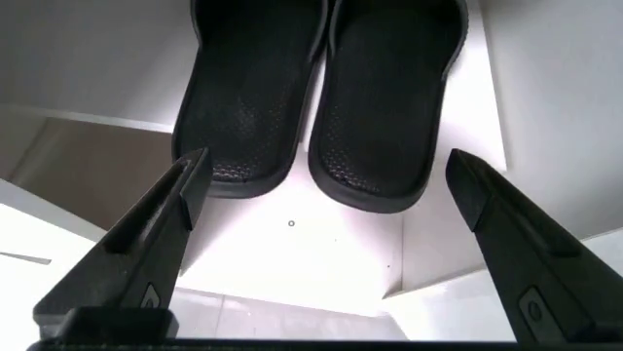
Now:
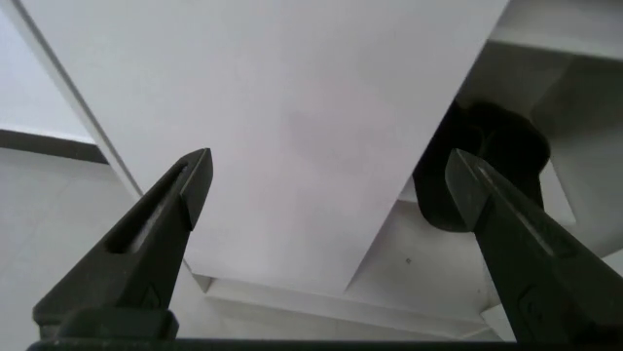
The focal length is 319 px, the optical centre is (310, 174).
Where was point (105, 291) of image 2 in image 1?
on the gripper
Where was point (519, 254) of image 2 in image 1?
on the gripper
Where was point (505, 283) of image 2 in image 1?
on the gripper
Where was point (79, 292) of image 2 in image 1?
on the gripper
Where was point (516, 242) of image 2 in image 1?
on the gripper
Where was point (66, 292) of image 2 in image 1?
on the gripper
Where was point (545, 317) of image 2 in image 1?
on the gripper
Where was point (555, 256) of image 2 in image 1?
on the gripper
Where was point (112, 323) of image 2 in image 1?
on the gripper
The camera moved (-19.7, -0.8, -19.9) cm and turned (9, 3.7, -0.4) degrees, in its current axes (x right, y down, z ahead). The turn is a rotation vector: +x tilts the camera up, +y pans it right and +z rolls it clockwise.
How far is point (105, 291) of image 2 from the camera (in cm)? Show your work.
Same point in image 1: it moves with the camera, so can't triangulate
Estimated depth: about 6.6 cm
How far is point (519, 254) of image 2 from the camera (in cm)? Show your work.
Same point in image 1: it moves with the camera, so can't triangulate
Estimated depth: about 8.5 cm
